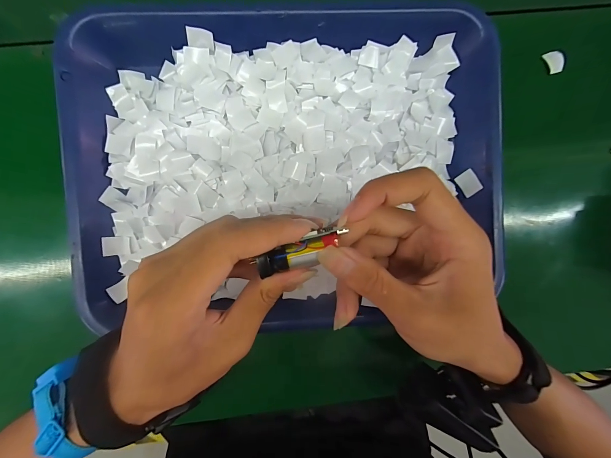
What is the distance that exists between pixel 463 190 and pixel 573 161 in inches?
11.66

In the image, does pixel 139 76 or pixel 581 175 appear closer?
pixel 139 76

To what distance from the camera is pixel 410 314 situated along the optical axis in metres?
0.143

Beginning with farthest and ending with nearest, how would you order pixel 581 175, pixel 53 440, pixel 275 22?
pixel 581 175, pixel 275 22, pixel 53 440

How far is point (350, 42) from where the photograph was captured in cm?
22.9

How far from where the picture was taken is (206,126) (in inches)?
9.04

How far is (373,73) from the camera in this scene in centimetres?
23.4

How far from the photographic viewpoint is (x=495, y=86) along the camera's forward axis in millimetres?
221

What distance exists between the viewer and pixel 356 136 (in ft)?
0.764

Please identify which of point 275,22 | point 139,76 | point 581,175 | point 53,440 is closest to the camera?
point 53,440

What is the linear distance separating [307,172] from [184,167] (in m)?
0.101

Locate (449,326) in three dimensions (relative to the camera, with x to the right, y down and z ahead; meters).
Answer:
(0.075, 0.051, 0.145)

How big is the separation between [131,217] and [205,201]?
60 millimetres

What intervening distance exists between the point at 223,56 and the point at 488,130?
8.79 inches

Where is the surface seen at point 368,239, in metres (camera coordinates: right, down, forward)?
(0.039, 0.007, 0.173)

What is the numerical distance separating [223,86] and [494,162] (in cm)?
22.8

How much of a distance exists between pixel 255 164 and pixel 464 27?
20.0 centimetres

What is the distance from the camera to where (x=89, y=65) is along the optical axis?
212 millimetres

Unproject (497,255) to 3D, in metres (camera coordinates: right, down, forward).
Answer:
(0.158, 0.022, 0.228)

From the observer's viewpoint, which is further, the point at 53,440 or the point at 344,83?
the point at 344,83

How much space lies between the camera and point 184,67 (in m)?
0.225

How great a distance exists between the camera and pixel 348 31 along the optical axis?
222 mm

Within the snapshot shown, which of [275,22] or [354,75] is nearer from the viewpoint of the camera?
[275,22]
